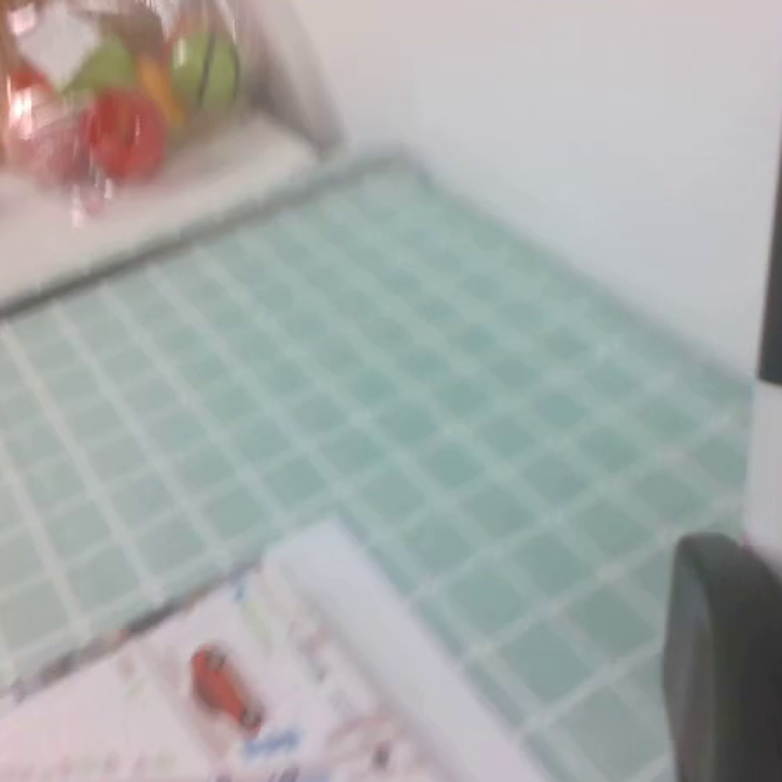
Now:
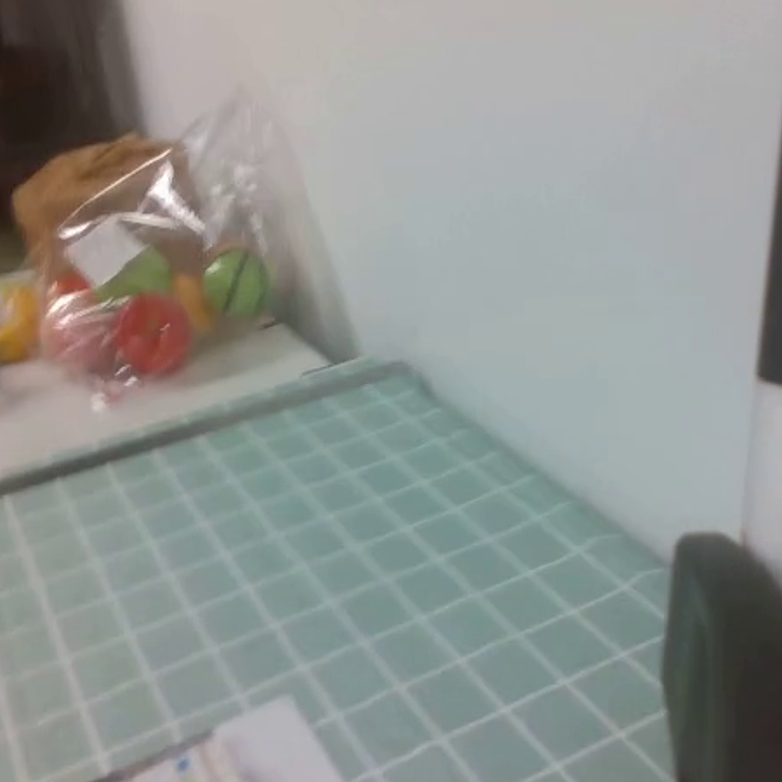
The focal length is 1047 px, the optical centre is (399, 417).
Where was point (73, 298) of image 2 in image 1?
[33, 99]
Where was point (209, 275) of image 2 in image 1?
[176, 63]
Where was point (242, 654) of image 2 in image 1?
[277, 476]
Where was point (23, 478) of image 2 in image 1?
[15, 303]
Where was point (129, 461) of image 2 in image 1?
[124, 278]
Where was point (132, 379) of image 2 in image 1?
[110, 188]
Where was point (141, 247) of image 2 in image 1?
[98, 37]
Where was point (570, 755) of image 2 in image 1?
[623, 556]
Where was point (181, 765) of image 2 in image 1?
[238, 594]
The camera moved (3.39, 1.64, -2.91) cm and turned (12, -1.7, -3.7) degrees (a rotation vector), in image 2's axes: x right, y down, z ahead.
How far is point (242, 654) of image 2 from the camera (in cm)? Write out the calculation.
Match in image 1: (277, 476)
Lens distortion: small
Without the rotation = (277, 476) rotated by (-12, 1.7, 3.7) degrees = (294, 694)
Disparity in x = 294 - 242 = 52 px
Pixels from centre = 294 - 399 = -105 px
Depth = (focal length * move right - pixels from centre * move ahead) / disparity = (1047 * 3.39 - (-105) * (-2.91)) / 52 = (3549.33 - 305.55) / 52 = 3243.78 / 52 = 62.4 cm
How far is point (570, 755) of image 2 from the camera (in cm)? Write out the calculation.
Match in image 1: (623, 556)
Lens distortion: small
Without the rotation = (623, 556) rotated by (-12, 1.7, 3.7) degrees = (651, 807)
Disparity in x = 651 - 570 = 81 px
Pixels from centre = 651 - 399 = 252 px
Depth = (focal length * move right - pixels from centre * move ahead) / disparity = (1047 * 3.39 - 252 * (-2.91)) / 81 = (3549.33 - (-733.32)) / 81 = 4282.65 / 81 = 52.9 cm
